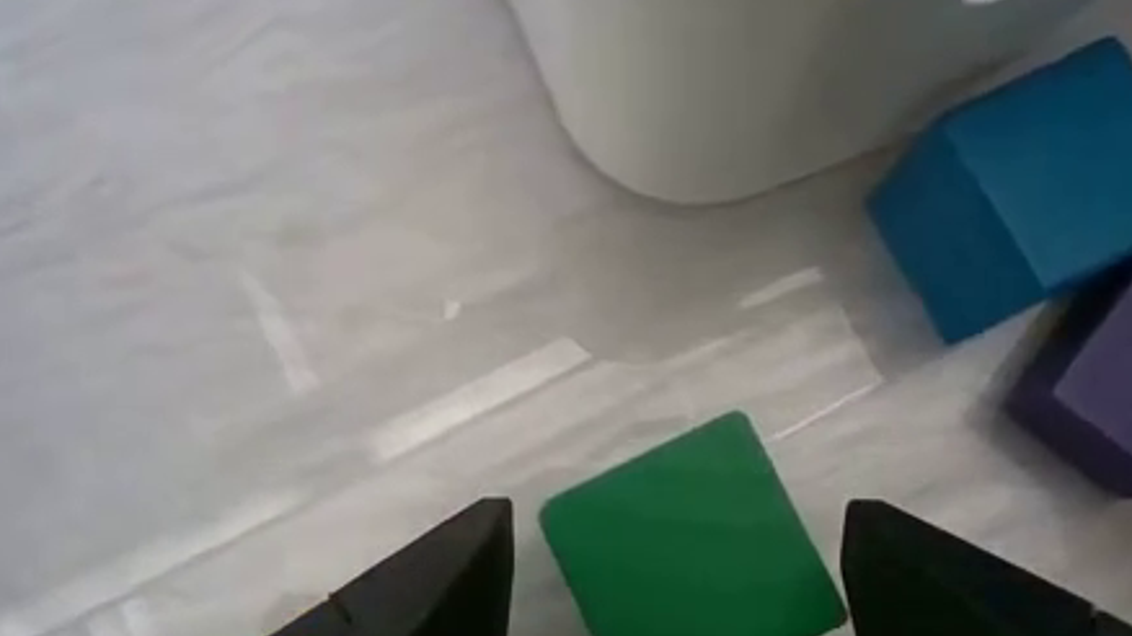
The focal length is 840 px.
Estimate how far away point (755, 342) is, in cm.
14.2
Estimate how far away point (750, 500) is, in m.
0.106
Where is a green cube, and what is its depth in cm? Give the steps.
Location: (688, 567)
Edges: (585, 619), (797, 513)
Span in pixels = sqrt((797 - 585)**2 + (619 - 513)**2) = 237 px
Physical span ~ 3.0 cm
Distance from the camera = focal length * physical span / span in pixels = 840 * 3.0 / 237 = 10.6 cm
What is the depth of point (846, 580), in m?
0.106
